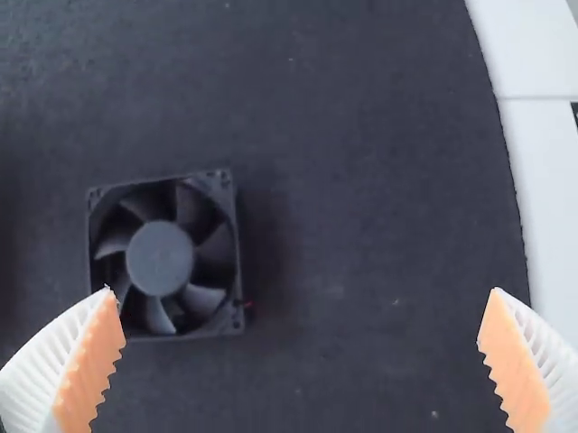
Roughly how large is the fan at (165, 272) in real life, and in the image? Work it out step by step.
True size ~ 9.2 cm
Endpoints: (158, 181), (170, 335)
Size in the image = sqrt((170 - 158)**2 + (335 - 181)**2) = 154 px
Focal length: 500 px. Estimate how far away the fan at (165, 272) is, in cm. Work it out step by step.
Depth = focal length * true size / size in the image = 500 * 9.2 / 154 = 29.9 cm
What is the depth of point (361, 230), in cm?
31.6
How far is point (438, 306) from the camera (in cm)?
30.8
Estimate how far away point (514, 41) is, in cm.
34.7
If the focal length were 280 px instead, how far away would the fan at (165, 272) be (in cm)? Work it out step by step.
Depth = focal length * true size / size in the image = 280 * 9.2 / 154 = 16.7 cm
